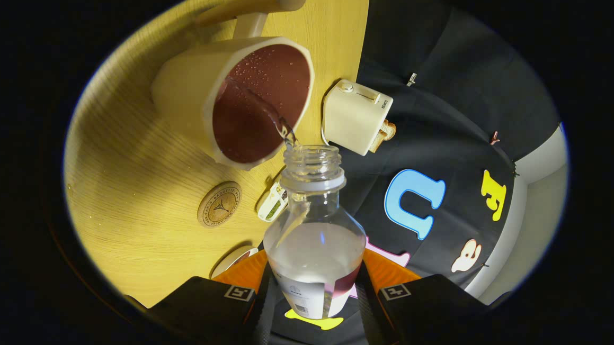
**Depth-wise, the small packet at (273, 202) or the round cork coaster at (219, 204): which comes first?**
The round cork coaster.

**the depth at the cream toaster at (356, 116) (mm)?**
~372 mm.

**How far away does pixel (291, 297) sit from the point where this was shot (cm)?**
~9.7 cm.

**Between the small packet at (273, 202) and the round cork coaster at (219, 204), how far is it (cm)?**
~16.3 cm.

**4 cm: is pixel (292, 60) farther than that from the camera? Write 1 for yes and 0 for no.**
1

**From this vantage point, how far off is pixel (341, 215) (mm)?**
~96 mm.

